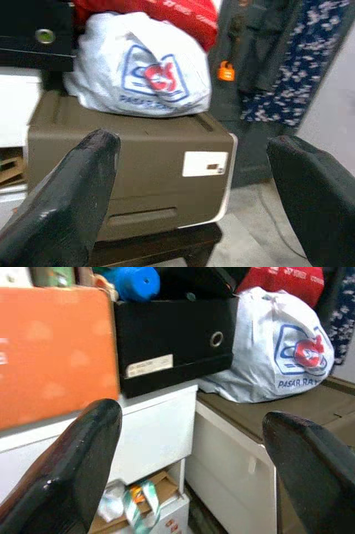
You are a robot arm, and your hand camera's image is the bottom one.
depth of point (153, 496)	18 inches
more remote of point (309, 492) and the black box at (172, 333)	The black box at (172, 333)
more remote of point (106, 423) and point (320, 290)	Point (320, 290)
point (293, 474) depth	3 inches
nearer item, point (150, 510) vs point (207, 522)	Point (150, 510)
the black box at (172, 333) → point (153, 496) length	13 inches
